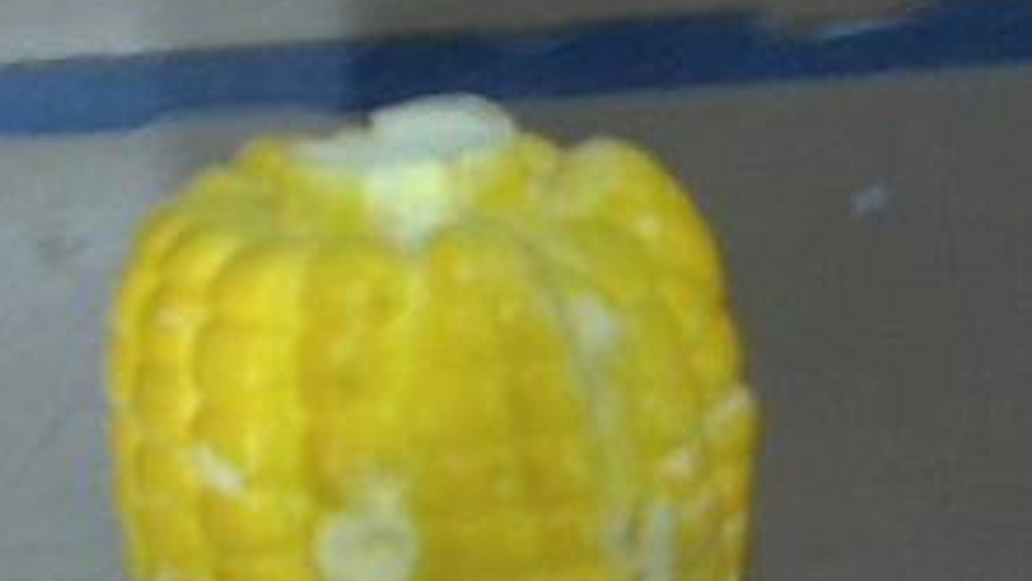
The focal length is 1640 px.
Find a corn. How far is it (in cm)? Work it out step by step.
Location: (435, 418)
Opposite edges: (124, 528), (743, 528)
Span in the image = 743 − 124 = 619 px
True span ≈ 4.9 cm
Depth = focal length × true span / span in the image = 1640 × 4.9 / 619 = 13.0 cm
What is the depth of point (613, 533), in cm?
12.3
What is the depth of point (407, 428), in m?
0.12
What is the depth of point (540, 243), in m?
0.13
